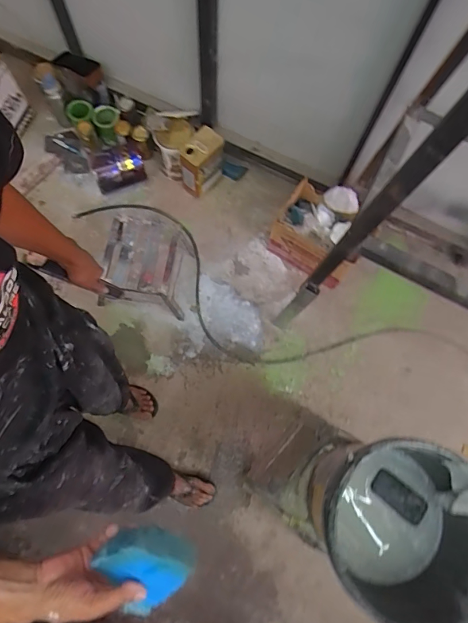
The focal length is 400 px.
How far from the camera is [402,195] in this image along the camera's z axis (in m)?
0.668

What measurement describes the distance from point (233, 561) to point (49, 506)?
883mm

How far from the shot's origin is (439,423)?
4.835 feet

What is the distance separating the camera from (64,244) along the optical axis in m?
0.649

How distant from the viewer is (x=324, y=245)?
4.652 ft

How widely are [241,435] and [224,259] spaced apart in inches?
26.99

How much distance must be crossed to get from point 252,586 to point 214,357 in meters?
0.767

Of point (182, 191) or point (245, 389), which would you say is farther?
point (182, 191)

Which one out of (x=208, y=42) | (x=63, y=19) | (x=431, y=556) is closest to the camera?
(x=431, y=556)

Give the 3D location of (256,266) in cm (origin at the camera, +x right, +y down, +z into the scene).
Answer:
(8.9, -17.9, 158.0)

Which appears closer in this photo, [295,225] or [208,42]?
[208,42]

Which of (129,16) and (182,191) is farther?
(182,191)

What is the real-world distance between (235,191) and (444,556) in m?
1.348

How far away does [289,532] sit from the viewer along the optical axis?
137.2 cm

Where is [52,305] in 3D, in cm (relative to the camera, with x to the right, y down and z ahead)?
(-25.0, -0.8, 54.9)

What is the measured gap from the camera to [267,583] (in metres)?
1.289

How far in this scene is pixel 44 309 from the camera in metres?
0.516

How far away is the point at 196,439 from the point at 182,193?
0.979 m

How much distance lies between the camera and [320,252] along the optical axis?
140.8cm

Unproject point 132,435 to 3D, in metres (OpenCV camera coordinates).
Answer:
(-0.362, 0.441, 1.414)

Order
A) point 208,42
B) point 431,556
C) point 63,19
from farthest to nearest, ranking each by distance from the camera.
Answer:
1. point 63,19
2. point 208,42
3. point 431,556

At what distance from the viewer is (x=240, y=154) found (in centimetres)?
159.3

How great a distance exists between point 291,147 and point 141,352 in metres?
0.959
